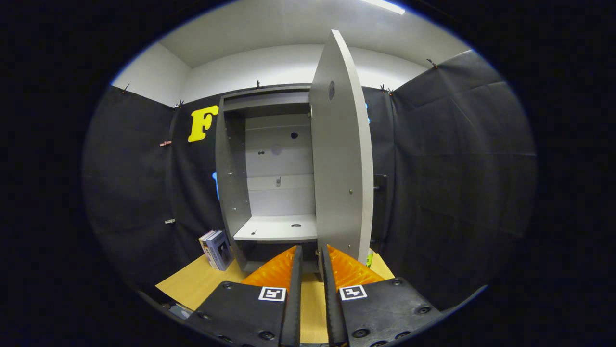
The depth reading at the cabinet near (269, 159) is 76 cm.
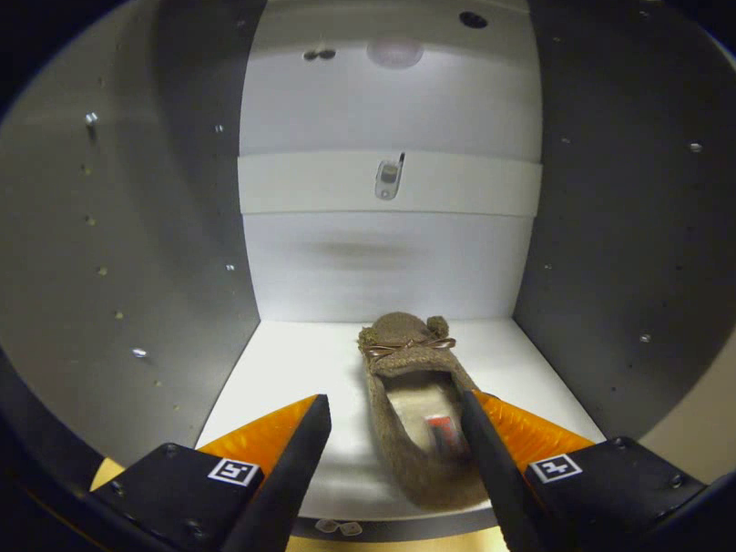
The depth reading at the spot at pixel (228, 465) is 7 cm.
